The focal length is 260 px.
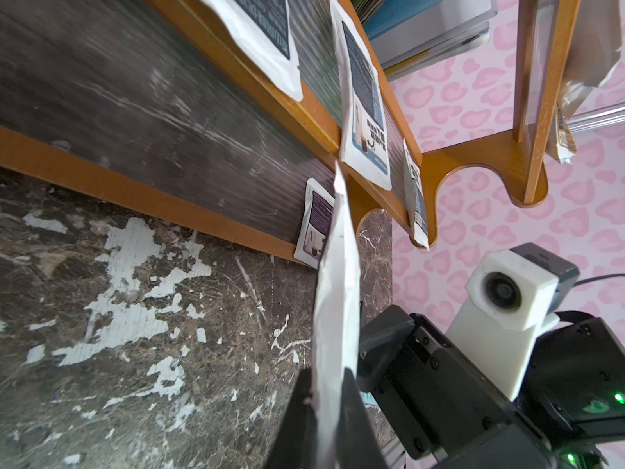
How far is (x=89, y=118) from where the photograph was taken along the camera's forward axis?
0.203 metres

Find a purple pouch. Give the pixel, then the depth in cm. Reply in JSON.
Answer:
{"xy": [317, 221], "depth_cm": 38.6}

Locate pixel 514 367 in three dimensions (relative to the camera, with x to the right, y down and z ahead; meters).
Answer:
(0.105, 0.065, 0.131)

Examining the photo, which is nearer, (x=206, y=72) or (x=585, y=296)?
(x=206, y=72)

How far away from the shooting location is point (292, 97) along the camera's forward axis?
0.134 meters

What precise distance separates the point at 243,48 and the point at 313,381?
114 millimetres

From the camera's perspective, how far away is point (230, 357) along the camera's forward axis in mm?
282

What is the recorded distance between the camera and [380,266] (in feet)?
2.166

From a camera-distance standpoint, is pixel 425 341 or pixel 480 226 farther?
pixel 480 226

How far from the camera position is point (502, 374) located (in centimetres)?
13.7

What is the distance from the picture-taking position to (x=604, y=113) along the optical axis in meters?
0.601

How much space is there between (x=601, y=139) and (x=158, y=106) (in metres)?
0.938

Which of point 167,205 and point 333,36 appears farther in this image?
point 167,205

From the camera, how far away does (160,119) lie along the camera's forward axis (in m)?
0.245

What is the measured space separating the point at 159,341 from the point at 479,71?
741 mm

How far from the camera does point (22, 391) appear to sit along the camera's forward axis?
0.164 meters

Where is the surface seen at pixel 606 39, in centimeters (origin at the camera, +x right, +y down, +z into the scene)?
(16.8, -10.4, 14.1)

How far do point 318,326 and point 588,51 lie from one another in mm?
220
